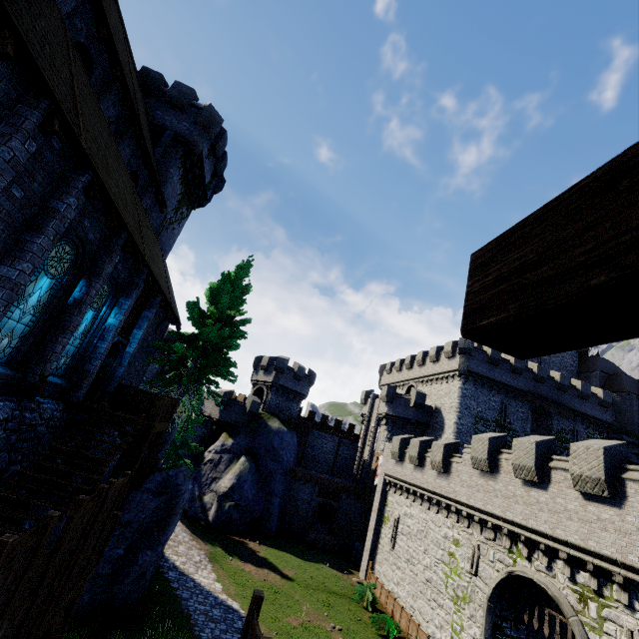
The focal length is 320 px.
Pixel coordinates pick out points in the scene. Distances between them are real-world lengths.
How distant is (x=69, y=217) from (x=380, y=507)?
96.8 ft

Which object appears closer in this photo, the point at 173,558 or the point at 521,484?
the point at 521,484

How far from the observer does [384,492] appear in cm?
2803

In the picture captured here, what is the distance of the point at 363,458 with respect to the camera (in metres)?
39.3

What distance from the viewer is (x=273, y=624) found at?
16781 millimetres

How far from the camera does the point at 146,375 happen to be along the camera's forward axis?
43.1 metres

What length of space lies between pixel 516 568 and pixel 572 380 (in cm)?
3052

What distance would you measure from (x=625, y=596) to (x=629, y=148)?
56.9ft

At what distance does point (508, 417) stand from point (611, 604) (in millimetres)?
24030

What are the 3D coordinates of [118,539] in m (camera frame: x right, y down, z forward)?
(-8.38, 9.17, 13.30)

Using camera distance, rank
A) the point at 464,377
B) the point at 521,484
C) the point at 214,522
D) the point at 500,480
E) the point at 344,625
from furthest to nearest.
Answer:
the point at 464,377, the point at 214,522, the point at 344,625, the point at 500,480, the point at 521,484

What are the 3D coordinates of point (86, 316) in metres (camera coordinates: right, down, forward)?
(-8.31, -0.12, 11.39)

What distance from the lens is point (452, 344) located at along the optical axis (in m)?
35.8

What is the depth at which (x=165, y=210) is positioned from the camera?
21609 mm

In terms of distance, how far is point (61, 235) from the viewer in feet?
28.0

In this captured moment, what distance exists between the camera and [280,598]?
1959 cm

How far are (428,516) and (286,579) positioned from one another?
10829 mm

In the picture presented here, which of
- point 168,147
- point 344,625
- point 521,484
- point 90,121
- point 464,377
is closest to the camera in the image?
point 90,121

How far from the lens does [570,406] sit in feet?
116

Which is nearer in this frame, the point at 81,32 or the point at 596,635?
the point at 81,32

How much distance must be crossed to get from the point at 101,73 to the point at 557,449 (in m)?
45.8

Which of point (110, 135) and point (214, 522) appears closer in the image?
point (110, 135)

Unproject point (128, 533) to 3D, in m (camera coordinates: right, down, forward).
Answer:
(-8.11, 9.08, 13.55)
